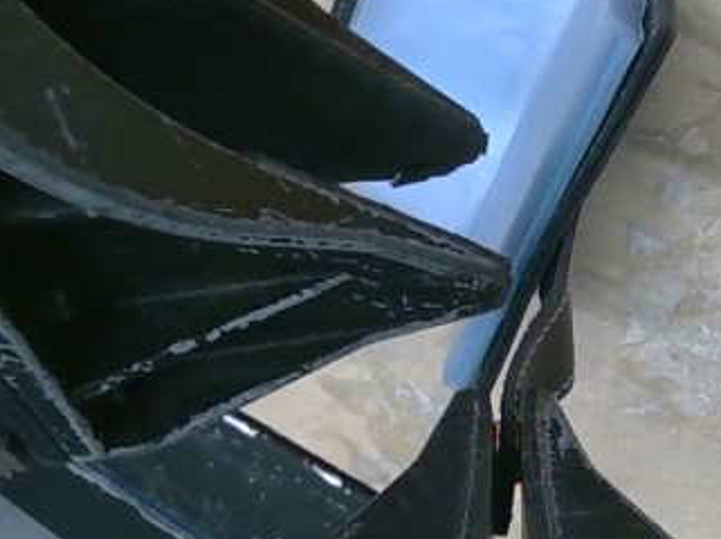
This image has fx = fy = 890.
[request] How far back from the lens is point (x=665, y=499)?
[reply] Estimated at 0.245 m.
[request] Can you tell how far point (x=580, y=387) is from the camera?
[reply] Its depth is about 0.254 m.
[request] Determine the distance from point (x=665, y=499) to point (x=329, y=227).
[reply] 0.162 m or so.
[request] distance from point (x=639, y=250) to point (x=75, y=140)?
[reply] Close to 0.168 m.
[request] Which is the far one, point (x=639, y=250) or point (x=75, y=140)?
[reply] Point (x=639, y=250) is further.
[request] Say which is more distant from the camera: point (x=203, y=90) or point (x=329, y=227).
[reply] Point (x=203, y=90) lies farther out.
